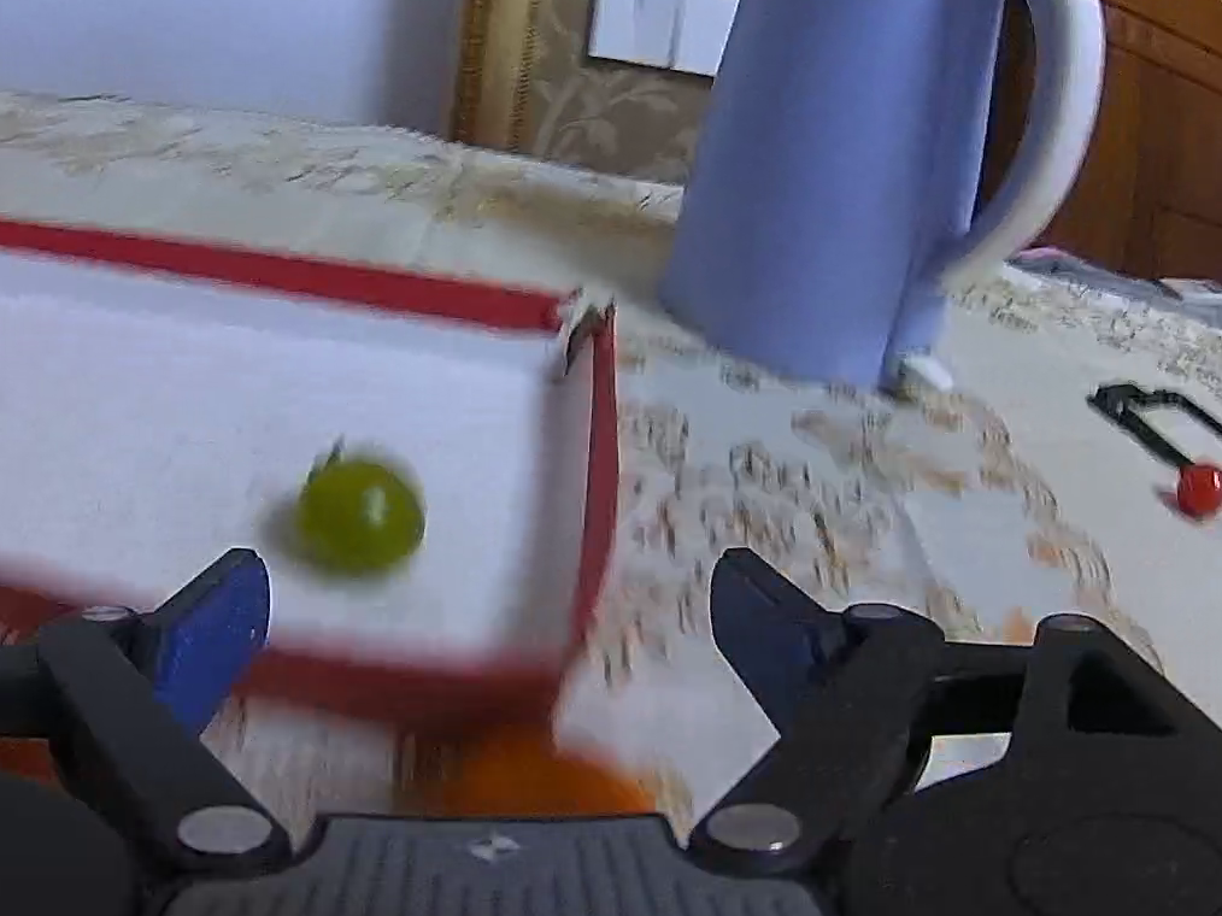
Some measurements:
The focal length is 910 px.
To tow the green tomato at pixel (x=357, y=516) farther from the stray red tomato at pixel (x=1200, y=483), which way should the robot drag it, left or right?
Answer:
left
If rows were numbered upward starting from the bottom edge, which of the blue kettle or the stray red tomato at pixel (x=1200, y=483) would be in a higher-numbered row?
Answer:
the blue kettle
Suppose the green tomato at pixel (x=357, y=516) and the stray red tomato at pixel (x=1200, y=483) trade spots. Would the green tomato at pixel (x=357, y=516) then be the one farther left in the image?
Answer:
no
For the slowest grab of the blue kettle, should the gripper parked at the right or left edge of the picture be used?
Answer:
left
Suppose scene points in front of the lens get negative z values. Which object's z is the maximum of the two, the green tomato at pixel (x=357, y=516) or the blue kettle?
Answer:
the green tomato
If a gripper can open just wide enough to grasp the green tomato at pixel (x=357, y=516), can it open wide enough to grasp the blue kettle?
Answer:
no
